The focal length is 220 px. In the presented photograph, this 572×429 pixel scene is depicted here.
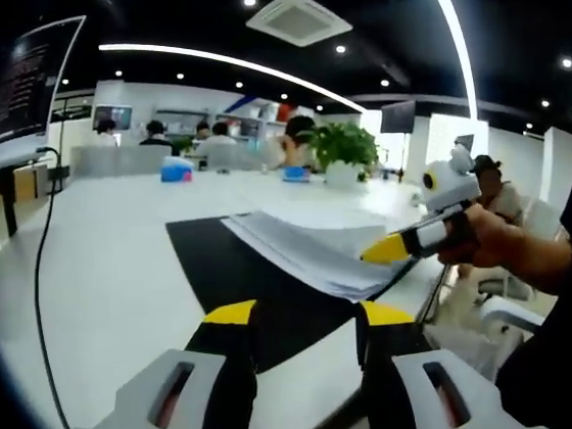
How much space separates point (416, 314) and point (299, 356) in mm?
127

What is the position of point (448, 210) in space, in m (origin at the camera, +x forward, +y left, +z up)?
(0.200, -0.189, 0.004)

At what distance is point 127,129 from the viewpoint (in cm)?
230.8

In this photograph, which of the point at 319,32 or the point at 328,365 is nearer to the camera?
the point at 328,365

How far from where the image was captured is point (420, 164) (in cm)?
446.3

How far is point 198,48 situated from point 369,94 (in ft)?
14.246

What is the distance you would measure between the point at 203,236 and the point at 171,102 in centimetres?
529.5

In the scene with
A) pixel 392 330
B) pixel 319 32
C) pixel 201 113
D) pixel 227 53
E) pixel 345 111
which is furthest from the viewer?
pixel 345 111

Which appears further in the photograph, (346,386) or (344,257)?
(344,257)

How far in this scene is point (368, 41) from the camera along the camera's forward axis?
95.94 inches

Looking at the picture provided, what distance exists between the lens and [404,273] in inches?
9.83

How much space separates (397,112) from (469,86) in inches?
86.39

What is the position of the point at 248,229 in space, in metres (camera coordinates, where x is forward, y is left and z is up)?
(0.357, 0.062, -0.024)

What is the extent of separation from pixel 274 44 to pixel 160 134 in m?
2.597

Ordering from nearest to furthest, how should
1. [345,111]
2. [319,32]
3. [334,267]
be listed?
[334,267] < [319,32] < [345,111]

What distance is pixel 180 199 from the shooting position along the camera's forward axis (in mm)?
517

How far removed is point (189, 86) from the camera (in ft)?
13.933

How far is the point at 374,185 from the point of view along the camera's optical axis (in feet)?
4.198

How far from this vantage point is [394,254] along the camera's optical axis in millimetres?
207

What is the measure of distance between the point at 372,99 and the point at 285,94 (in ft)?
8.491

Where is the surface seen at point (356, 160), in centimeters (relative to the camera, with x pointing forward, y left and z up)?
(84.6, -29.2, 22.4)

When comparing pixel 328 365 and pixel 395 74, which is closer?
pixel 328 365

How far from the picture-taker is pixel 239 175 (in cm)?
111.0
